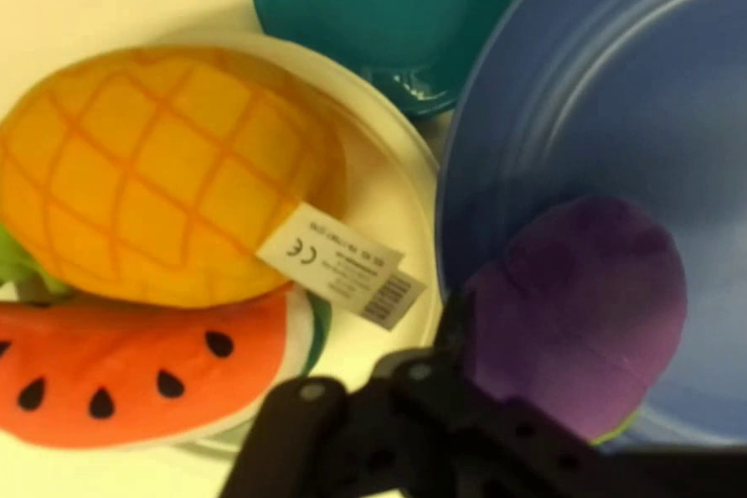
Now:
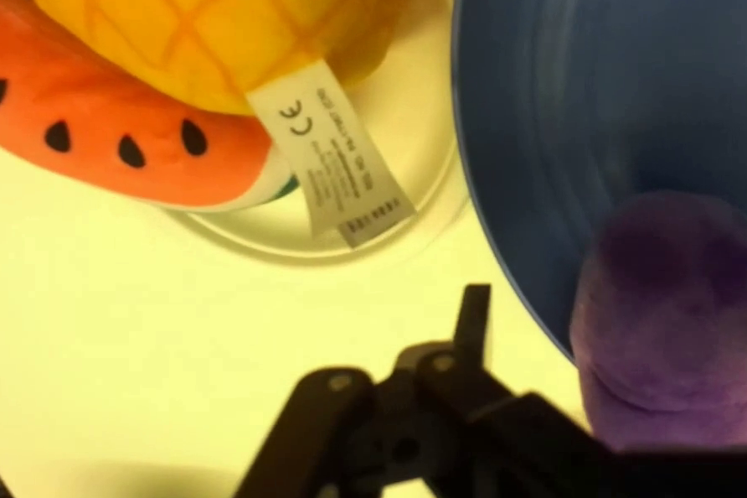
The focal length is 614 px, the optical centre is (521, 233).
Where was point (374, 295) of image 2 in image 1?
hidden
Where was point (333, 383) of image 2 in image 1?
on the gripper
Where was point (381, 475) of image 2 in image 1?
on the gripper
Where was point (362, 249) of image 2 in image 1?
hidden
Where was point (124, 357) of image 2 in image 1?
out of view
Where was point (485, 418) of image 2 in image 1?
on the gripper
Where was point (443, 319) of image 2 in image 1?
out of view
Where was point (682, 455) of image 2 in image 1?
on the gripper
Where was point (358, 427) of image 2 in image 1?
on the gripper
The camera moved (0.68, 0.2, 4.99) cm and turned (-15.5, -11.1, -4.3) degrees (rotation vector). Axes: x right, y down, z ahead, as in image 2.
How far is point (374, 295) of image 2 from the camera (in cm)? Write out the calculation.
In image 1: hidden, so can't triangulate
Estimated depth ≈ 25.9 cm
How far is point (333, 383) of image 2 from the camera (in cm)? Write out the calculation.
In image 1: it moves with the camera, so can't triangulate
Estimated depth ≈ 10.9 cm
